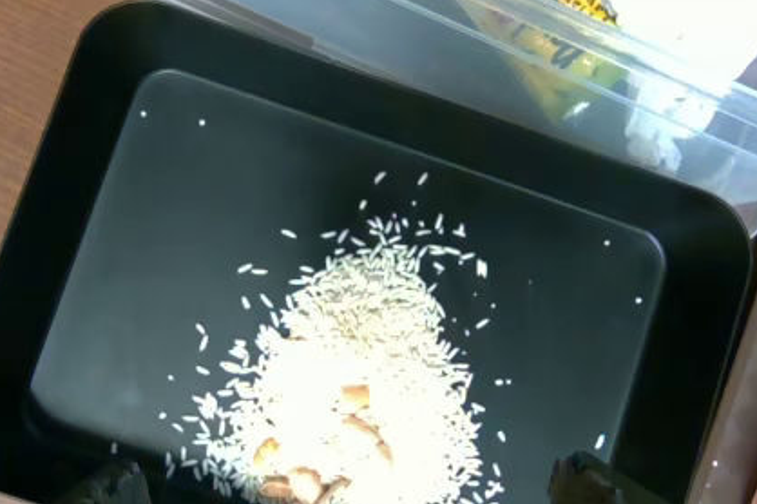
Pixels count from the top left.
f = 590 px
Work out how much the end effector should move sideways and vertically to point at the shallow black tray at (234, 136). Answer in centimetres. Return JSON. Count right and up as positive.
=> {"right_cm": -4.7, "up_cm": 1.6}
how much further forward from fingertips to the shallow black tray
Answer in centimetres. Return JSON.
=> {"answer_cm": 18.4}
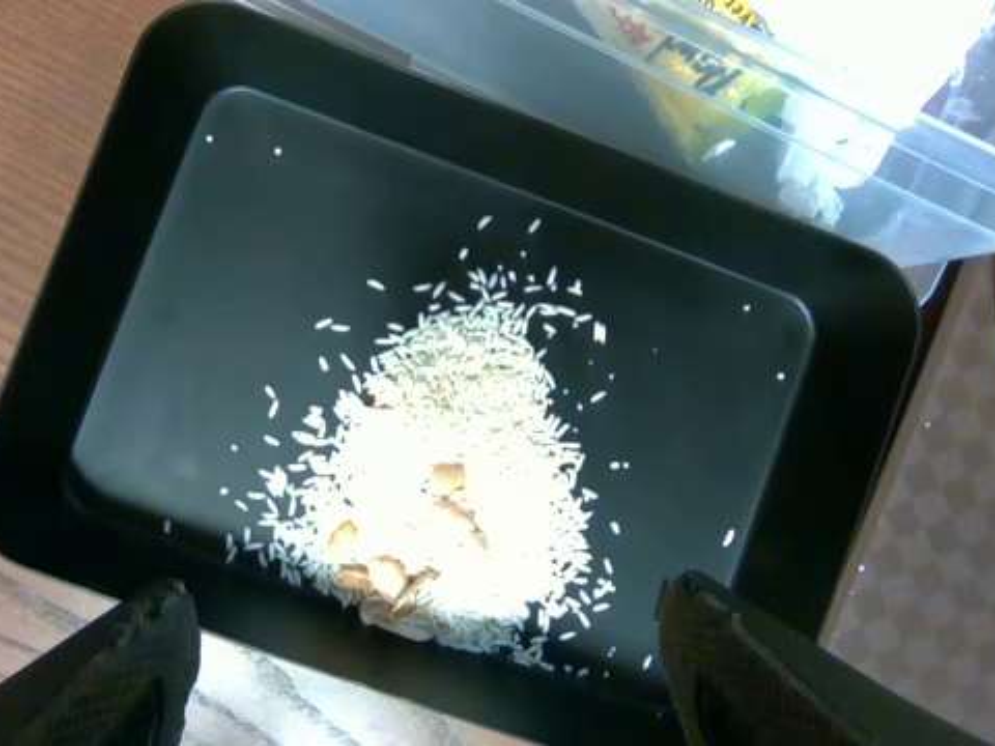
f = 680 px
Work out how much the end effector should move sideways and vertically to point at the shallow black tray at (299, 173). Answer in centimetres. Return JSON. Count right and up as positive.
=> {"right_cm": -4.5, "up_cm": 3.0}
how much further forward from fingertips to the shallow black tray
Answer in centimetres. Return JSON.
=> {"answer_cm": 18.4}
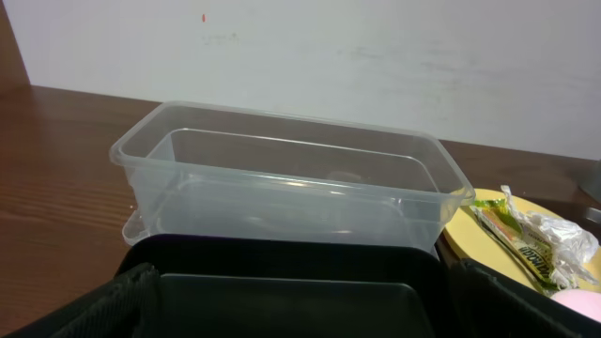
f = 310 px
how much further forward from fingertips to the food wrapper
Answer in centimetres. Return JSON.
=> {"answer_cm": 18.7}
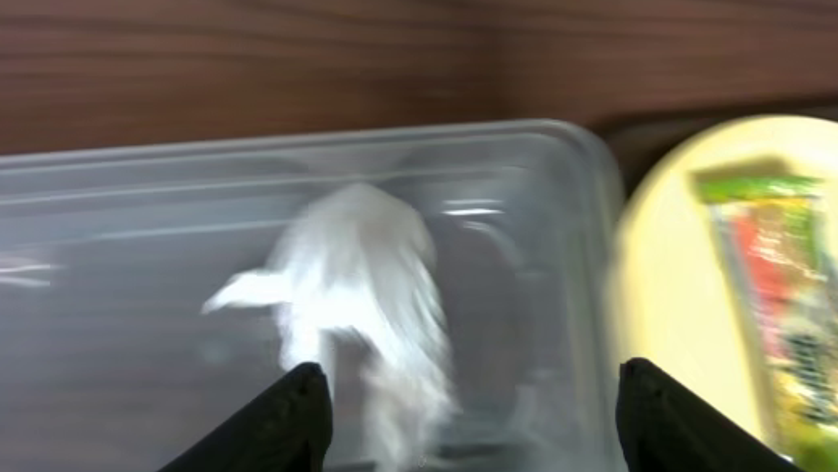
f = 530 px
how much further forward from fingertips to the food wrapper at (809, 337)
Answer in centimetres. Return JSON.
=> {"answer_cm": 12.6}
